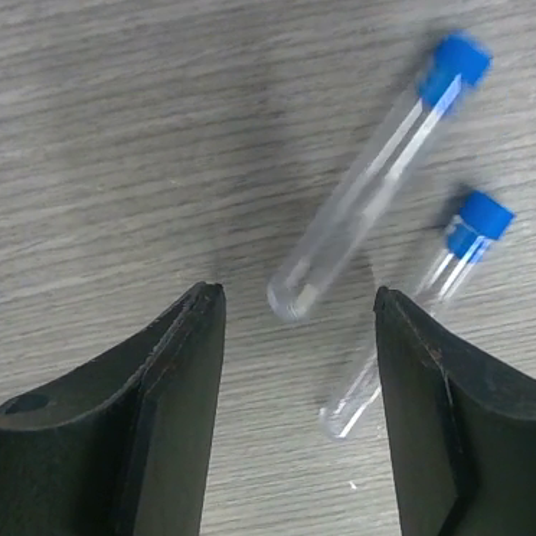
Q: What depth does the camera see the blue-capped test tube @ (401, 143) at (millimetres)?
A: 147 mm
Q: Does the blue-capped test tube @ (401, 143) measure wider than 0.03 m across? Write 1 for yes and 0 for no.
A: 0
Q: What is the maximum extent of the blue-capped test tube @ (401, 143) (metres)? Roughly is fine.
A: 0.09 m
